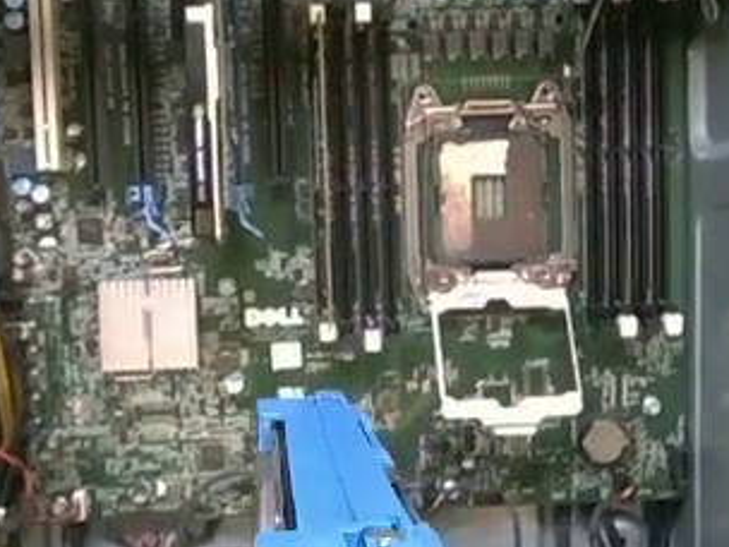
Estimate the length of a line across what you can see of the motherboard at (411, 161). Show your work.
Actual span ≈ 30.9 cm
Opposite edges: (6, 170), (680, 156)
Span in the image = √((680 - 6)² + (170 - 156)²) = 674 px
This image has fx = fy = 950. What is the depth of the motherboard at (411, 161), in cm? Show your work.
Depth = focal length × actual span / span in the image = 950 × 30.9 / 674 = 43.6 cm
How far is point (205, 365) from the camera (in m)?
0.44
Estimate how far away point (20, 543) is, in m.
0.46
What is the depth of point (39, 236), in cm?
43.8
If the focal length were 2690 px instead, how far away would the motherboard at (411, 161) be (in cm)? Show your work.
Depth = focal length × actual span / span in the image = 2690 × 30.9 / 674 = 123.3 cm
